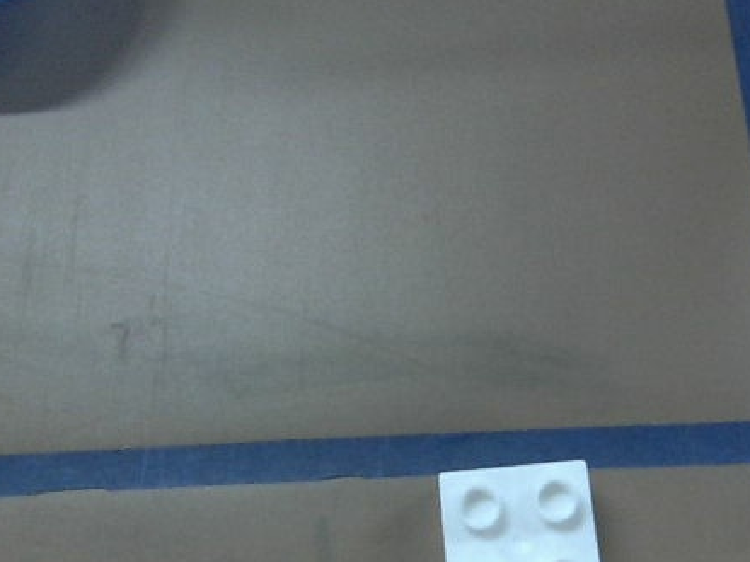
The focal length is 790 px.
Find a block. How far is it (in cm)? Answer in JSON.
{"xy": [522, 542], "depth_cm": 16.5}
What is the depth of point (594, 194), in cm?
20.8
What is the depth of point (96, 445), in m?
0.192
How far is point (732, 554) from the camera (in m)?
0.182
